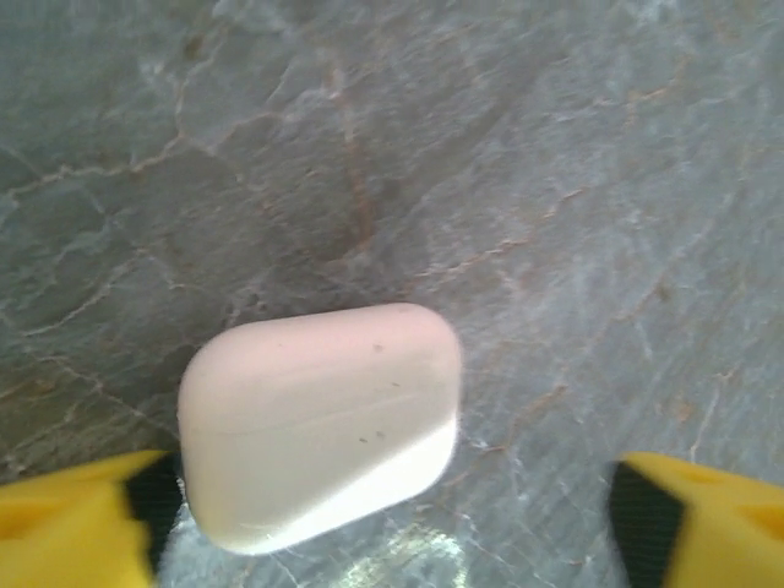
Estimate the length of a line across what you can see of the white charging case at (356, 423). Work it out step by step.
Real span ≈ 5.4 cm
Endpoints: (182, 448), (457, 410)
Span in pixels = sqrt((457 - 182)^2 + (448 - 410)^2) = 278 px
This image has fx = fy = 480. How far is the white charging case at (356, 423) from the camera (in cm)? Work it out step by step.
Depth = focal length * real span / span in pixels = 480 * 5.4 / 278 = 9.3 cm
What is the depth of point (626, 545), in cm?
9.1
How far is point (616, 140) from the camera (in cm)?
15.6
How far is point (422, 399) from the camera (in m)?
0.097
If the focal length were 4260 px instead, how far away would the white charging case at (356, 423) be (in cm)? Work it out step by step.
Depth = focal length * real span / span in pixels = 4260 * 5.4 / 278 = 82.7 cm
